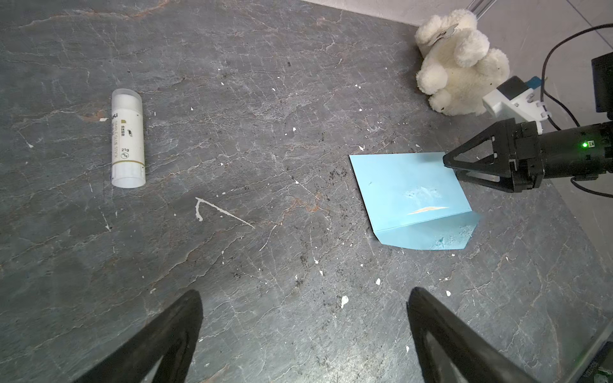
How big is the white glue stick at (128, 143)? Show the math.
Physical size: about 9.9 cm
Edge pixels: (128, 89), (128, 187)
Apparent size = 187 - 89 = 98 px
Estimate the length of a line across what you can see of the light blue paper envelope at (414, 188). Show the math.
Physical size: about 15.5 cm
Edge pixels: (413, 153), (416, 249)
Apparent size = sqrt((416 - 413)^2 + (249 - 153)^2) = 96 px
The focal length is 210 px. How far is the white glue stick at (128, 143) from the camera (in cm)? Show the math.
Depth = focal length * physical size / apparent size = 210 * 9.9 / 98 = 21.2 cm
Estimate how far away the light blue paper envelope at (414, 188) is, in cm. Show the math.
Depth = focal length * physical size / apparent size = 210 * 15.5 / 96 = 33.9 cm
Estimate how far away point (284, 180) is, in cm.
27.4
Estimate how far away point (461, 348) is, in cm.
6.4
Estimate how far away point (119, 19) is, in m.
0.28
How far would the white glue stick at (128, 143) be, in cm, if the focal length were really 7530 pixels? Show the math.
Depth = focal length * physical size / apparent size = 7530 * 9.9 / 98 = 760.7 cm
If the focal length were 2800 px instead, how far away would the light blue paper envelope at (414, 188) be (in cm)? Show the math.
Depth = focal length * physical size / apparent size = 2800 * 15.5 / 96 = 452.1 cm
